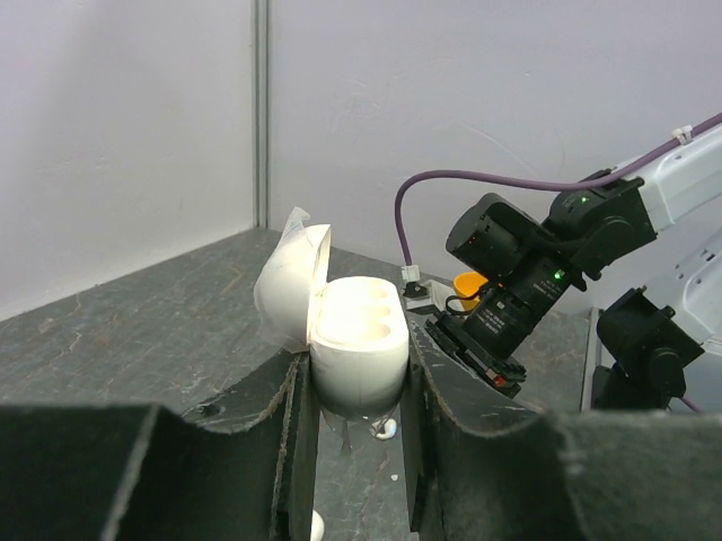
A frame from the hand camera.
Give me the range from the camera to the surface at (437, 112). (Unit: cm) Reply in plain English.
In this image, the depth of the surface at (437, 112) is roughly 78.7 cm.
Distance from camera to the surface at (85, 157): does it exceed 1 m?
No
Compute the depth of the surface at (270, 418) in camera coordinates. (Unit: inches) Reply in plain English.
From the viewpoint of this photo, the surface at (270, 418) is 3.1 in away.
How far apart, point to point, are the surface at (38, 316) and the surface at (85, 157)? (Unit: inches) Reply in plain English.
The real-world distance between the surface at (38, 316) and the surface at (85, 157) is approximately 9.5 in.
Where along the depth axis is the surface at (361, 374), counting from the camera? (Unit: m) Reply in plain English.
From the viewpoint of this photo, the surface at (361, 374) is 0.101 m away.
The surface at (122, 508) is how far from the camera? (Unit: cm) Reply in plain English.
Along the camera's viewing axis, the surface at (122, 508) is 3.3 cm out.
